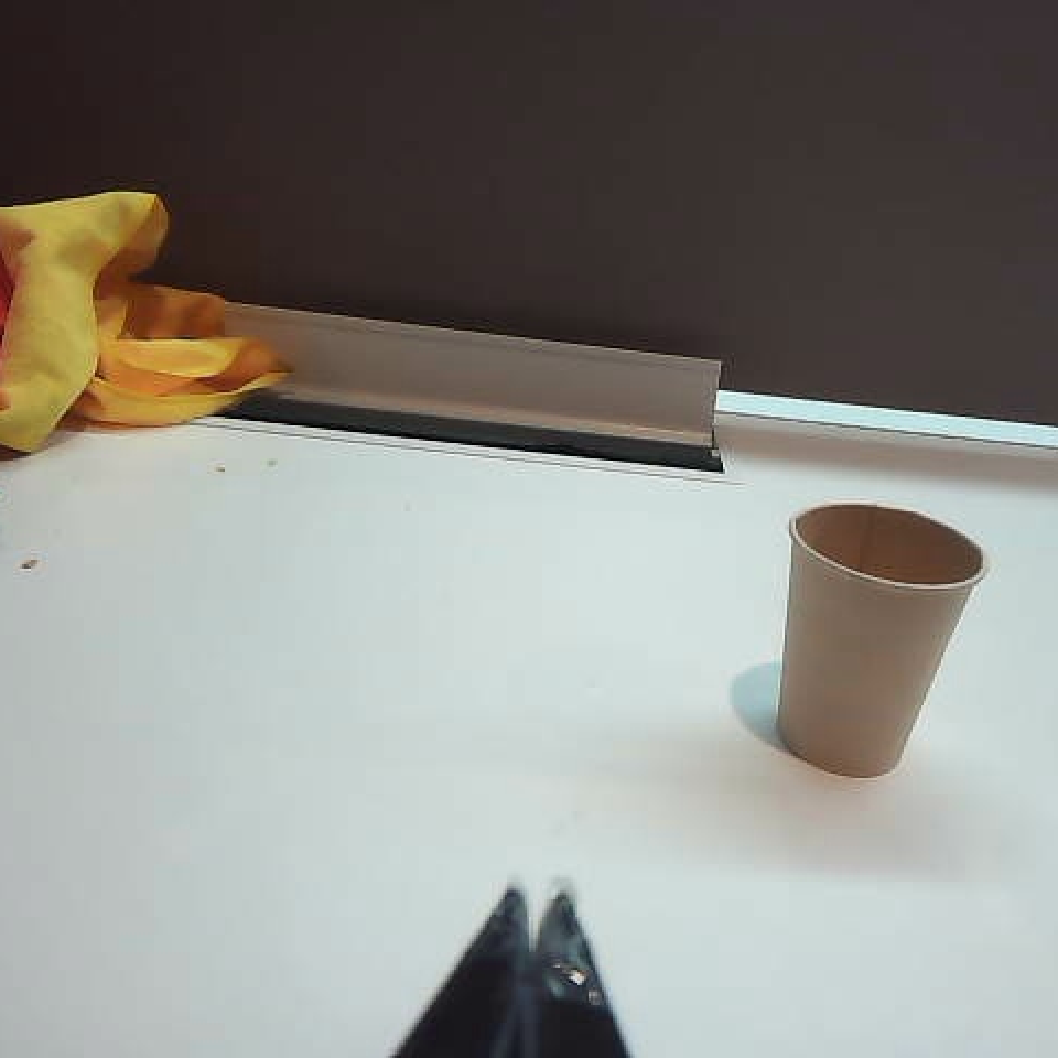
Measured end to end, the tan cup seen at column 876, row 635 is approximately 11 cm.
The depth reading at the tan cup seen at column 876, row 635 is 36 cm.
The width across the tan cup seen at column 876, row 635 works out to 6 cm.
